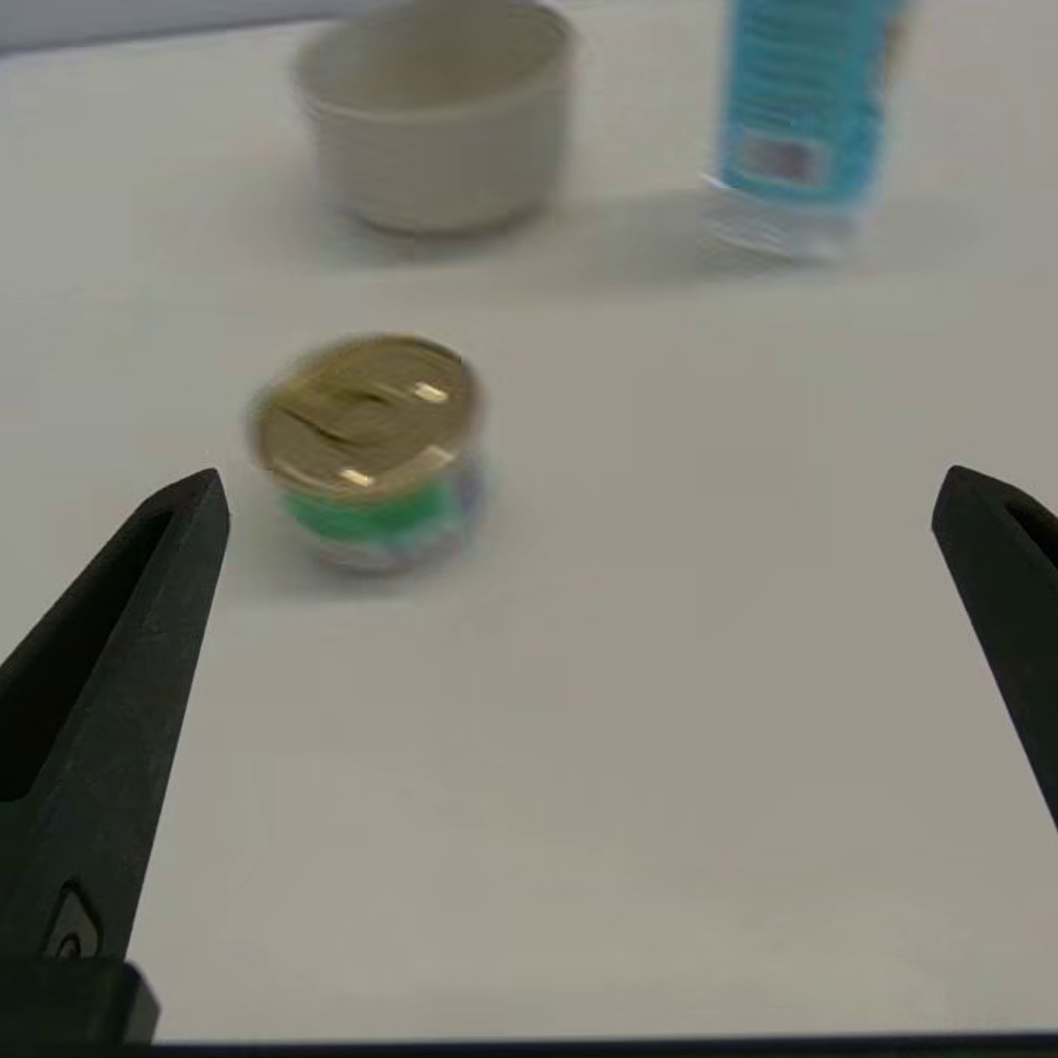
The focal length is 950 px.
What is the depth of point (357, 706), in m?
0.258
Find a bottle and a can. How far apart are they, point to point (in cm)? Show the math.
Bottle: at (801, 140), depth ≈ 32.9 cm
Can: at (369, 447), depth ≈ 27.0 cm
Difference across the image ≈ 18.1 cm
Depth difference = 32.9 − 27.0 = 5.9 cm
Total distance = √(difference across the image² + depth difference²) = √(18.1² + 5.9²) = 19.0 cm
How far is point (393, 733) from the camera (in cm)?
25.1
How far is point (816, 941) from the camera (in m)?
0.209
